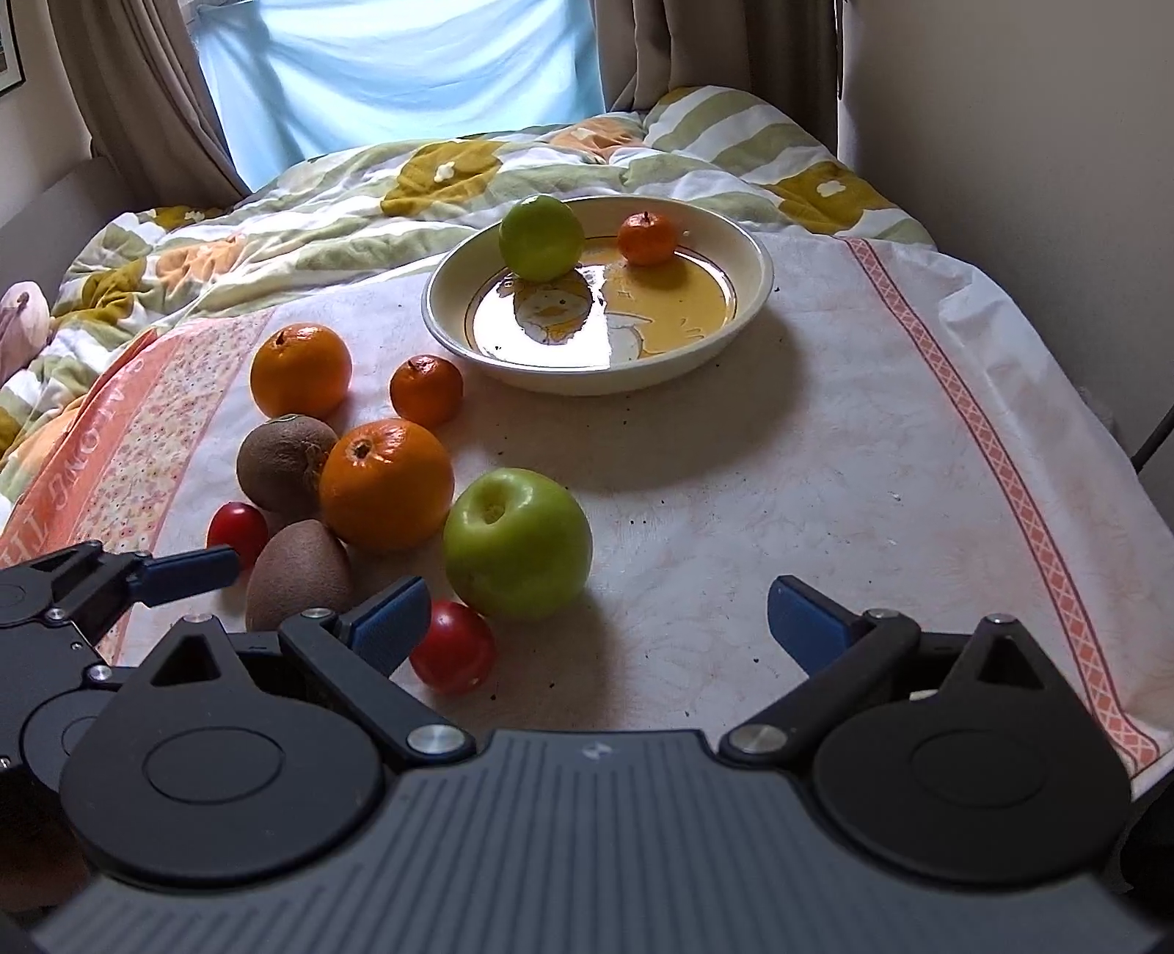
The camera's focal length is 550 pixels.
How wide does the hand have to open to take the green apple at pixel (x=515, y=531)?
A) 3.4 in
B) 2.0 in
B)

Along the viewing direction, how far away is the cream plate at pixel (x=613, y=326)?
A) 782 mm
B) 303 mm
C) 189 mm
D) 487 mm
B)

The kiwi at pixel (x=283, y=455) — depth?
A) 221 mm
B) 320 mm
A)

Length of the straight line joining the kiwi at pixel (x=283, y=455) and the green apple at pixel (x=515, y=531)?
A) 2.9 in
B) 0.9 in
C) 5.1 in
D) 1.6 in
C)

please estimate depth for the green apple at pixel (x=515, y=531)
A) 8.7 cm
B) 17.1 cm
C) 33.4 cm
B)

